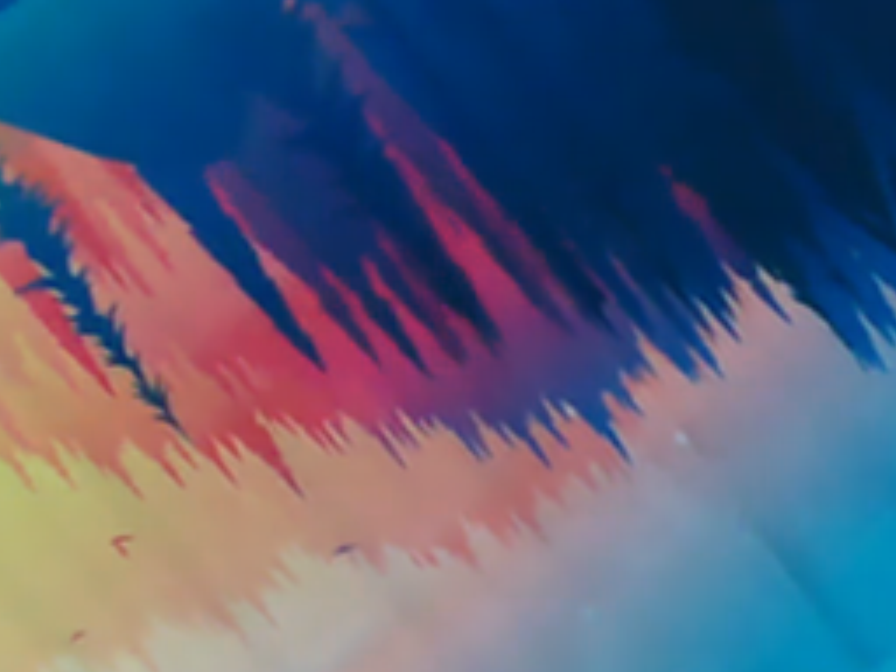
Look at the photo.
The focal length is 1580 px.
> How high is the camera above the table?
~43.8 centimetres.
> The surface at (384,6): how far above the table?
~0.0 centimetres.
